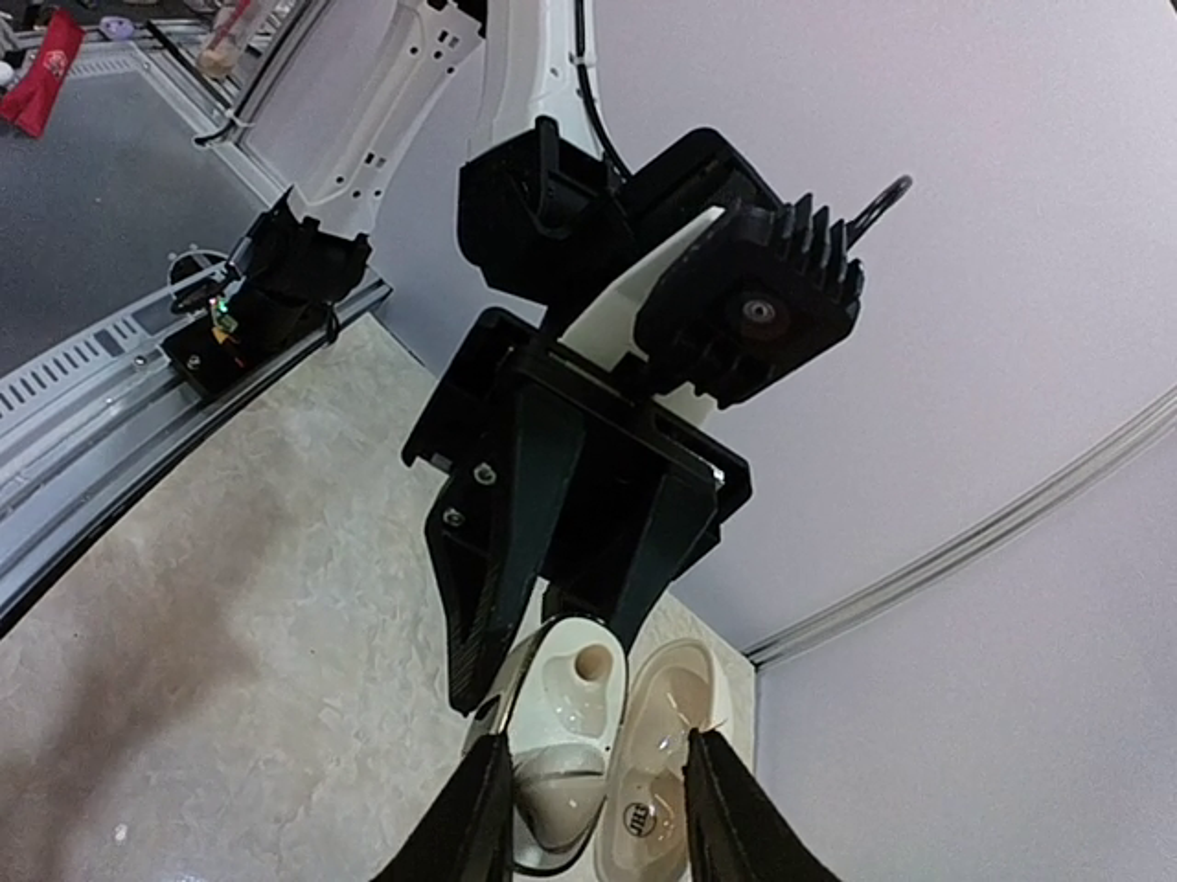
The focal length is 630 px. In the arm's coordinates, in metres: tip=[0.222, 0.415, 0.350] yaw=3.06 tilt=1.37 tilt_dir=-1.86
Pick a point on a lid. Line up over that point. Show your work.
Lid: pixel (681, 693)
Where the gripper would land: (575, 769)
Offset right in the picture: about 0.018 m
Offset up in the picture: about 0.016 m
Picture right, in the arm's axes = (cos(yaw), sin(yaw)) = (cos(3.06), sin(3.06)) = (-0.997, 0.082)
Picture up, in the arm's axes = (-sin(yaw), cos(yaw)) = (-0.082, -0.997)
Move = offset right * picture right + offset up * picture up = 0.018 * (-0.997, 0.082) + 0.016 * (-0.082, -0.997) = (-0.019, -0.014) m
Goal = tip + move = (0.222, 0.415) + (-0.019, -0.014) = (0.203, 0.401) m
Distance to move = sqrt((-0.019)^2 + (-0.014)^2) = 0.024 m
Lined up to begin with (within 0.02 m)? 0.024 >= 0.02, so no
